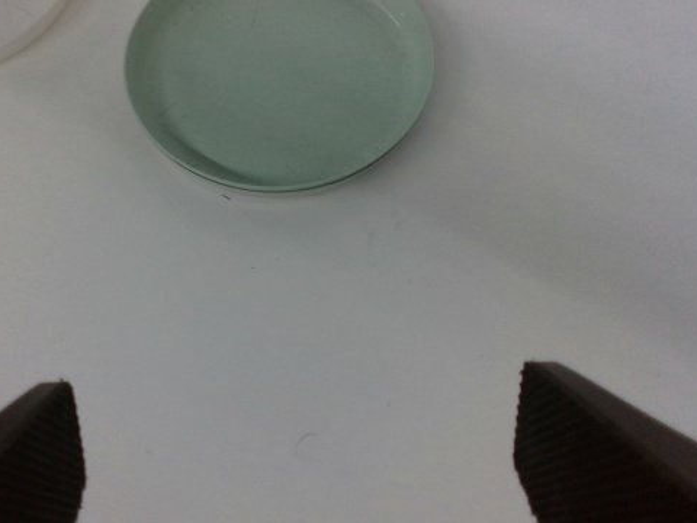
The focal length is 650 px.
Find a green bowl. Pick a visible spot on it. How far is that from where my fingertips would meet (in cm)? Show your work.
Where the fingertips would meet: pixel (305, 442), depth ≈ 11.9 cm
Green bowl: pixel (282, 80), depth ≈ 41.3 cm
Ahead = object depth − fingertip depth = 41.3 − 11.9 = 29.4 cm
Right of the fingertips ≈ 0.4 cm
Down from the fingertips ≈ -14.8 cm
Straight-line distance = √(ahead² + right² + down²) = √(29.4² + 0.4² + (-14.8)²) = 32.9 cm
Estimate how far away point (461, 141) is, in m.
0.396
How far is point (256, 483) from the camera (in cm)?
32.1
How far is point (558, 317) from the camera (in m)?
0.352
